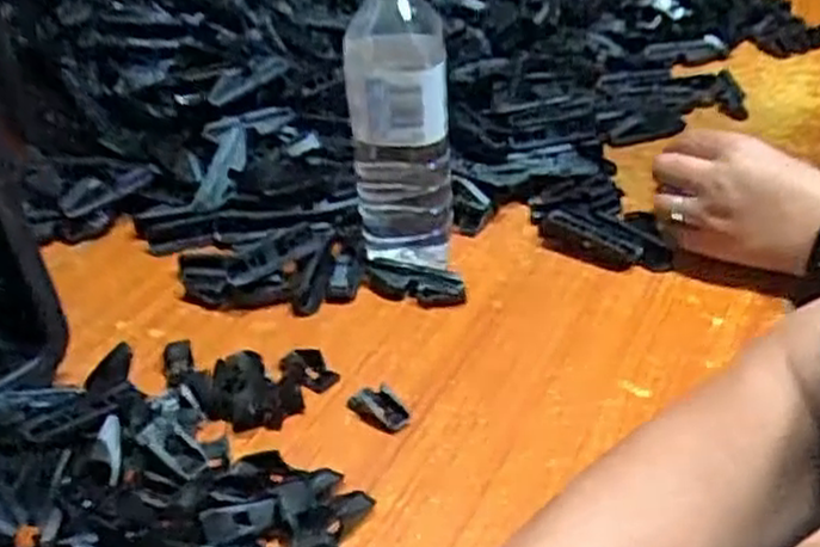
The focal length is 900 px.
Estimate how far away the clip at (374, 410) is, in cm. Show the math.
Endpoints: (358, 391), (403, 429)
Physical size ≈ 3.5 cm
Size in pixels = √((403 − 358)² + (429 − 391)²) = 59 px
Distance = focal length × physical size / size in pixels = 900 × 3.5 / 59 = 53.4 cm
